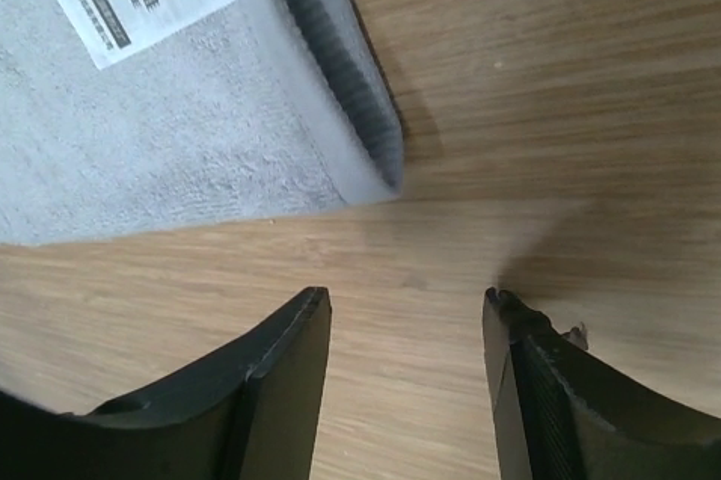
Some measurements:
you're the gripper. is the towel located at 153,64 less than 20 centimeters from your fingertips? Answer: Yep.
